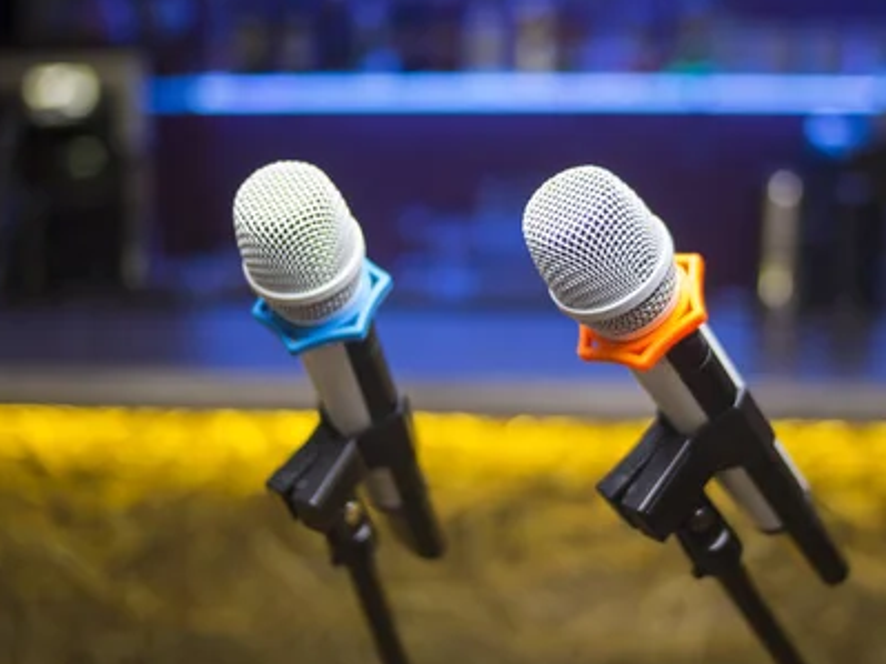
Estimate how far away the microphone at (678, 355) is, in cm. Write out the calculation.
Opposite edges: (548, 180), (840, 582)
Real size parallel to the image plane: about 34.3 cm
Apparent size = sqrt((840 - 548)^2 + (582 - 180)^2) = 497 px
Focal length: about 1360 px
Depth = focal length * real size / apparent size = 1360 * 34.3 / 497 = 93.9 cm
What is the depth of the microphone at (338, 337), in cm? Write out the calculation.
Opposite edges: (325, 174), (398, 536)
Real size parallel to the image plane: about 26.9 cm
Apparent size = sqrt((398 - 325)^2 + (536 - 174)^2) = 369 px
Depth = focal length * real size / apparent size = 1360 * 26.9 / 369 = 99.1 cm
